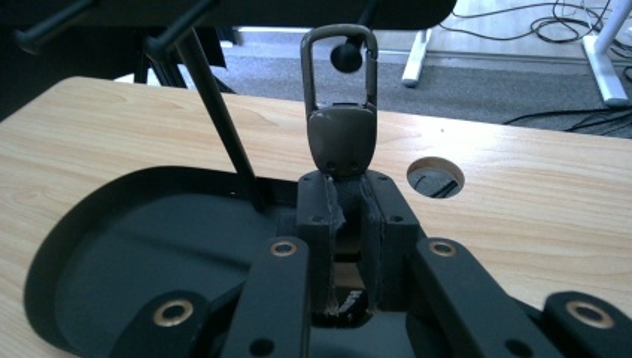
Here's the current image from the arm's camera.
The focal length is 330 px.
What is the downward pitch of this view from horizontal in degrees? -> Approximately 49°
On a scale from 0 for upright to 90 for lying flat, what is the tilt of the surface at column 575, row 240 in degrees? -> Approximately 90°
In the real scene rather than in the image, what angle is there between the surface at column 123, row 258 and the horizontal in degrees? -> Approximately 1°
